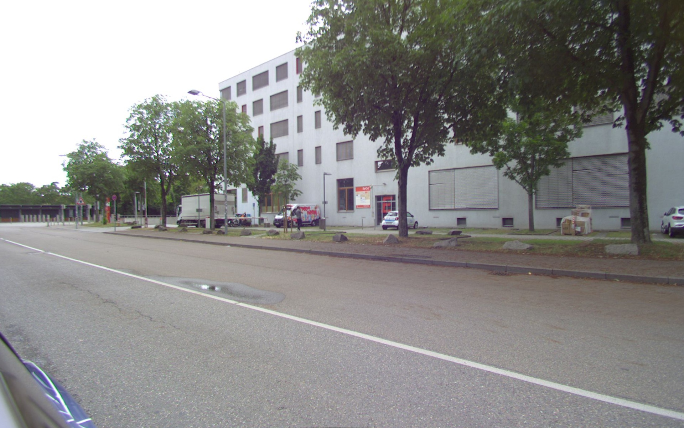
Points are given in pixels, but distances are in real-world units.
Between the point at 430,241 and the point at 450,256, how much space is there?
3.57m

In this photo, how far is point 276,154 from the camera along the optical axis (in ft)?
146

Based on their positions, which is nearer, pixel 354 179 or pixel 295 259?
pixel 295 259

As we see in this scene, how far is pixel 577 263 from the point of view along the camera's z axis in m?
8.73

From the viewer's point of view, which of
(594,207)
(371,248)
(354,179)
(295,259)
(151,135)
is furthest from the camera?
(354,179)

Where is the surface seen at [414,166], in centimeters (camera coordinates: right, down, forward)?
(348, -204, 1596)

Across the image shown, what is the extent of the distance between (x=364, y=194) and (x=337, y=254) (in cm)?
2356

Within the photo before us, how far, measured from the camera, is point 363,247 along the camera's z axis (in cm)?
1398

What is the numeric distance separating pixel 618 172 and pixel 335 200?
24.0 meters

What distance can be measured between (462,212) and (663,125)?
19.2m

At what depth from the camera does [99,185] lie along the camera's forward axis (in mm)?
40112

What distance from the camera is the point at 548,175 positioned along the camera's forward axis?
2149 cm

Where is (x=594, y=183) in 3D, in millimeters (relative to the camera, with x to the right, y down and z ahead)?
(17284, -1907, 23869)

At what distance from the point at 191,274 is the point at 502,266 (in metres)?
8.00

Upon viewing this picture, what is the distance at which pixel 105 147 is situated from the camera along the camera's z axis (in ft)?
162

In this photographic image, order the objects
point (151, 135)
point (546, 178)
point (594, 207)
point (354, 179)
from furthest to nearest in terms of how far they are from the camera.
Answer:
point (354, 179) > point (151, 135) > point (546, 178) > point (594, 207)

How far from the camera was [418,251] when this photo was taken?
12.5m

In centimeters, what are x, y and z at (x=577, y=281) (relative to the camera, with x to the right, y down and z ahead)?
(497, 139, 735)

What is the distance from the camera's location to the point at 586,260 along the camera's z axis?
912cm

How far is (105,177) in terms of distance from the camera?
40332mm

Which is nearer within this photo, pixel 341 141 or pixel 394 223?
pixel 394 223

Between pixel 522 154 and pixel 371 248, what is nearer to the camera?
pixel 371 248

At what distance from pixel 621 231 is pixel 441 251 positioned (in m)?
17.7
